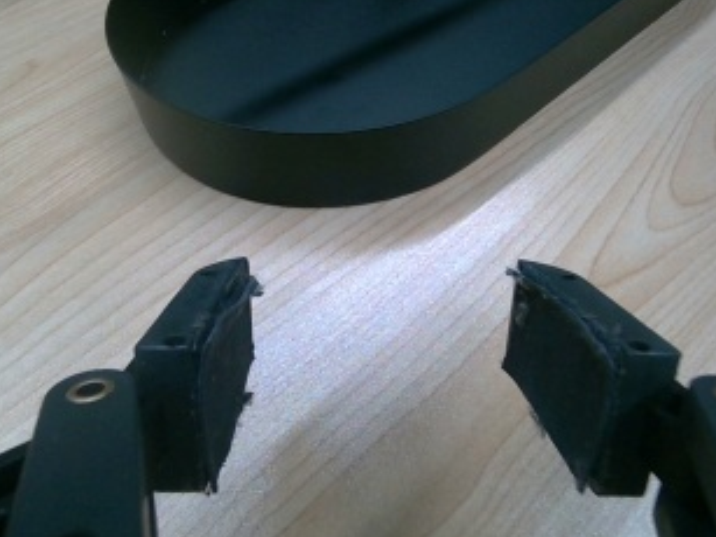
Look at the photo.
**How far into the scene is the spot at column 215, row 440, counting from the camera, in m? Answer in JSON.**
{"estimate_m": 0.08}

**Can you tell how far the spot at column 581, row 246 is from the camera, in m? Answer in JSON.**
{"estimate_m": 0.15}

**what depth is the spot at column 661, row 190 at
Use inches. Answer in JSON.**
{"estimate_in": 6}

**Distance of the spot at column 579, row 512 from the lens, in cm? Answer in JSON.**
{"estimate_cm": 11}

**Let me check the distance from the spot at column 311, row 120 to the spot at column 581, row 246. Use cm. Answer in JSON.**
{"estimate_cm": 10}

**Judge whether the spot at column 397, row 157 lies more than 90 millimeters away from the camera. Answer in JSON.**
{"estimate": true}

